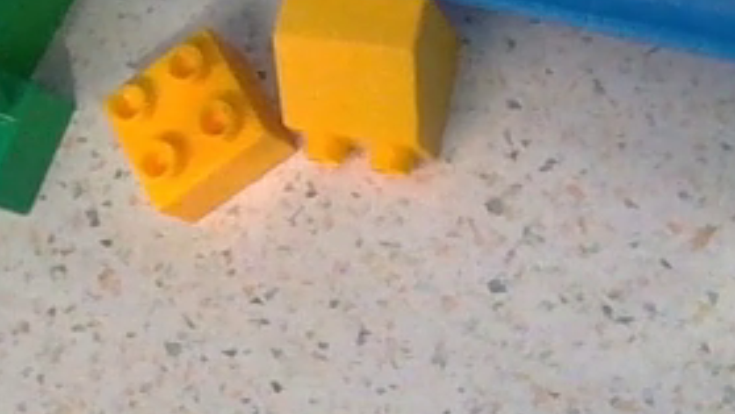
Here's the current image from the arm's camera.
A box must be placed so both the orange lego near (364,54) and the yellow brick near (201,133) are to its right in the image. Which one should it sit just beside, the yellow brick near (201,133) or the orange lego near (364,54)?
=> the yellow brick
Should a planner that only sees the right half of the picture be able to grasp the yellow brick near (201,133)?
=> no
